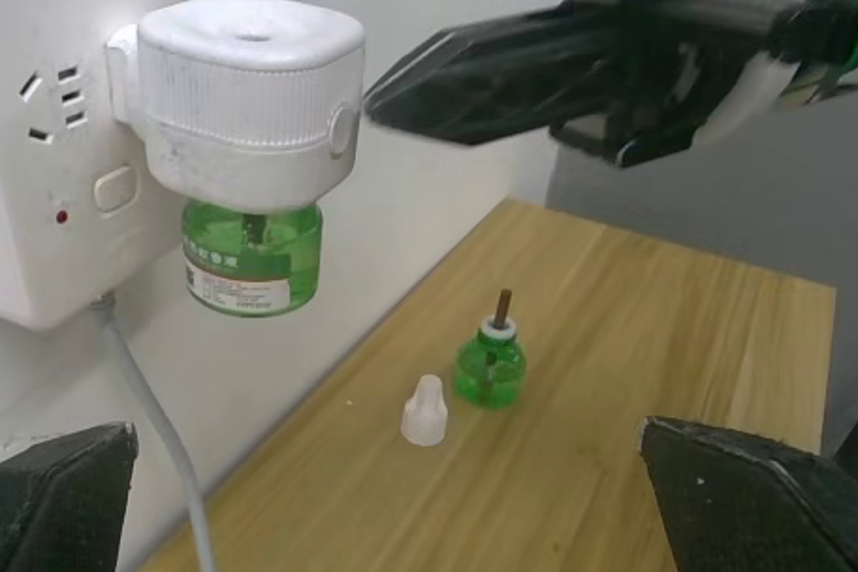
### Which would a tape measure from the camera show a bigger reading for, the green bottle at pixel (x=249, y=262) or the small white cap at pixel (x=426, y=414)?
the small white cap

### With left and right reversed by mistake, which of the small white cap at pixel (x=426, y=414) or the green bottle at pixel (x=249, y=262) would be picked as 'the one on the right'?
the green bottle

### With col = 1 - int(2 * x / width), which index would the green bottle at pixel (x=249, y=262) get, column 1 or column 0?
column 1

